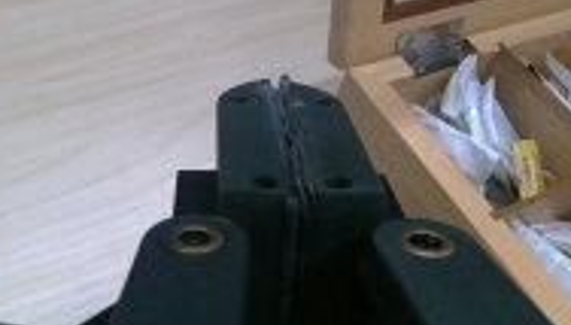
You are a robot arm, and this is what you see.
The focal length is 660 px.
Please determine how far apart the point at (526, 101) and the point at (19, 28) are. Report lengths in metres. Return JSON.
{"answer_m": 0.26}
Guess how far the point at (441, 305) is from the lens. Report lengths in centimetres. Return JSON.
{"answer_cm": 7}
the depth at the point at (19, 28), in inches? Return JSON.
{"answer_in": 14}
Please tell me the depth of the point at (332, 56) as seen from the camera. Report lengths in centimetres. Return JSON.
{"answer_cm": 28}
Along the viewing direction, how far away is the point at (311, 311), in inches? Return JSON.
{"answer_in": 3}
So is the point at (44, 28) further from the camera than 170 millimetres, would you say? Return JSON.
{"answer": true}
